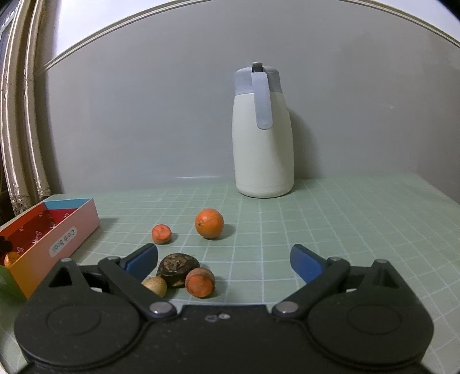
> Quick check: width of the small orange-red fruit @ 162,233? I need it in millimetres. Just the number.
32
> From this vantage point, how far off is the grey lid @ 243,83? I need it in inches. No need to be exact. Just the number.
15
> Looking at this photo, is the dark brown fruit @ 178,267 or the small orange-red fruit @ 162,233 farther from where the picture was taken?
small orange-red fruit
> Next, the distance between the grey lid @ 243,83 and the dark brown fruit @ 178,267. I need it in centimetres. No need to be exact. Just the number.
35
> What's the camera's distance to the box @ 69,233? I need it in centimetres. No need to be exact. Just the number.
27
